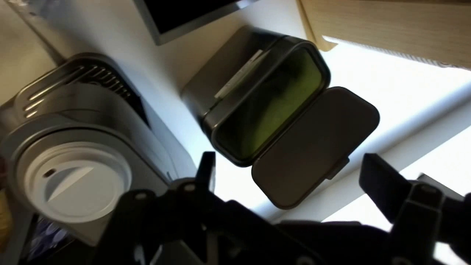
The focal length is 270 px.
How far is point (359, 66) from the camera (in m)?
0.792
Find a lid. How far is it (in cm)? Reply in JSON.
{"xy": [79, 201], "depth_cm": 34.1}
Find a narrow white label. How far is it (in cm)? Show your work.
Location: (229, 85)
Edge pixels: (218, 98), (262, 51)
Size in the image = sqrt((262 - 218)^2 + (98 - 51)^2) = 64 px
Physical size: about 11.8 cm
Depth = focal length * physical size / size in the image = 270 * 11.8 / 64 = 49.8 cm
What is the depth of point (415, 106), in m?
0.979
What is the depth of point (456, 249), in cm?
11.3
